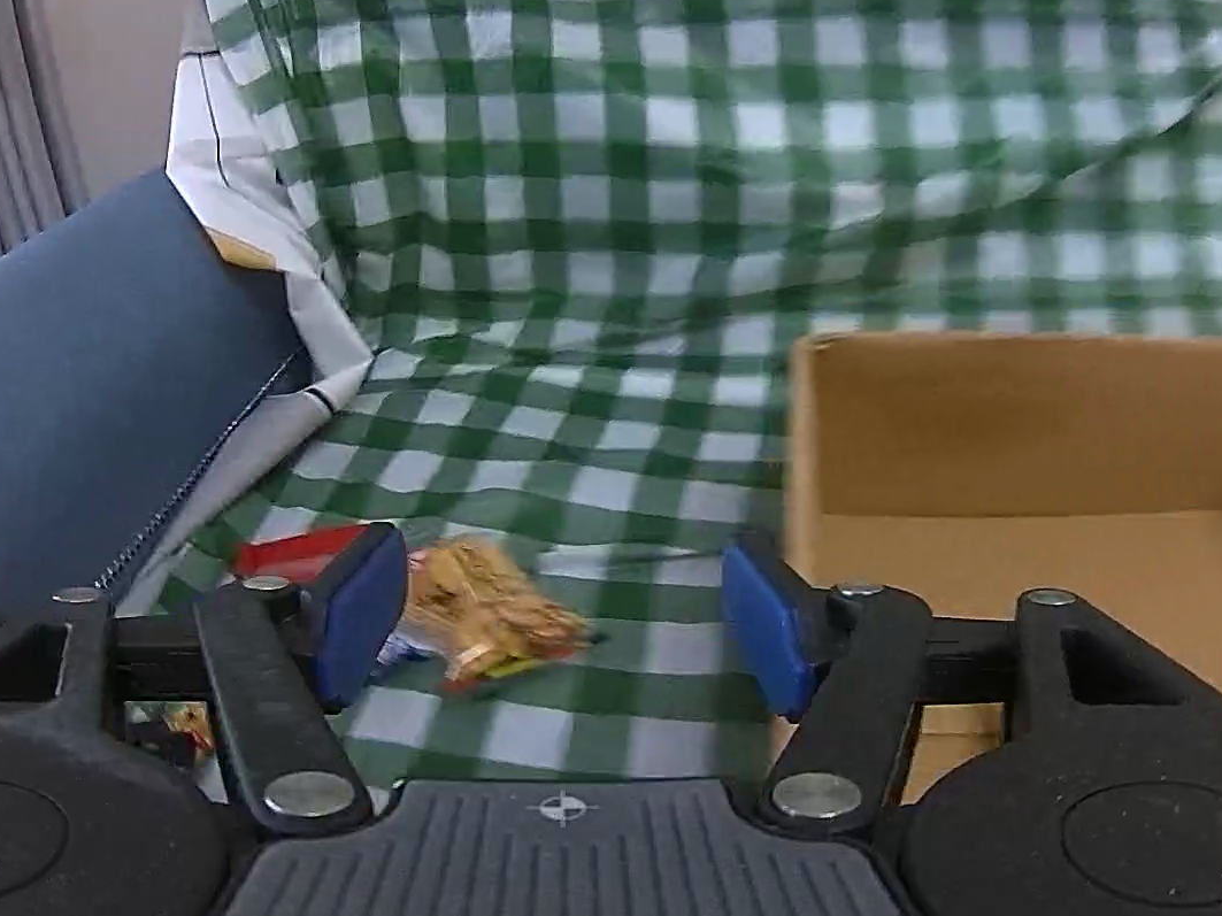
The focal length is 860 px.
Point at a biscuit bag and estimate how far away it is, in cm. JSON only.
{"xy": [487, 608], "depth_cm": 37.3}
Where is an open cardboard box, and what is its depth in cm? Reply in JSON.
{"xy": [1034, 424], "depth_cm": 35.8}
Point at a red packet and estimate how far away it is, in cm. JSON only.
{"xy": [292, 556], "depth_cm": 43.7}
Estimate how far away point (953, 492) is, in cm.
38.6
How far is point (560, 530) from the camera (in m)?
0.454
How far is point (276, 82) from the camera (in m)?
0.561
